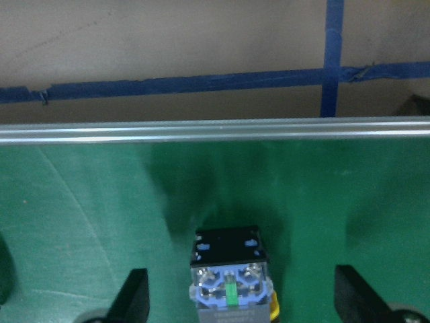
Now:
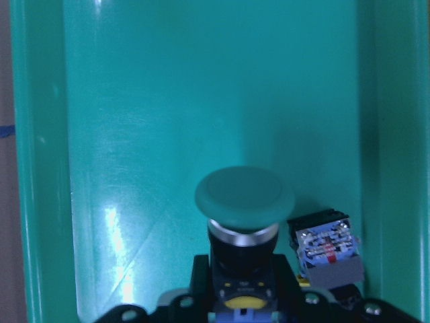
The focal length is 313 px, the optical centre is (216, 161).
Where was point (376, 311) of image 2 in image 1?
on the gripper
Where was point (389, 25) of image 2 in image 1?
out of view
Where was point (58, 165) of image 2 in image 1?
out of view
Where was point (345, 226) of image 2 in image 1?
moved
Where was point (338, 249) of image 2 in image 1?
moved
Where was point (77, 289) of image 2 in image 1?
out of view
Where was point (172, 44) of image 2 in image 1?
out of view
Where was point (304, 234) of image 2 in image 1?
moved
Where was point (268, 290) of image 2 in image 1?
moved
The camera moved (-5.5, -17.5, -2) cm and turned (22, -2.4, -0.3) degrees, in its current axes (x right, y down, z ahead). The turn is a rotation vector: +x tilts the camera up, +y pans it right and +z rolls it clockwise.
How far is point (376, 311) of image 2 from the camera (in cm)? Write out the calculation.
In image 1: it moves with the camera, so can't triangulate
Depth by eye: about 10.1 cm
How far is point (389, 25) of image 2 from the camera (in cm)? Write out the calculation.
In image 1: out of view, so can't triangulate
Depth by eye: about 19.3 cm
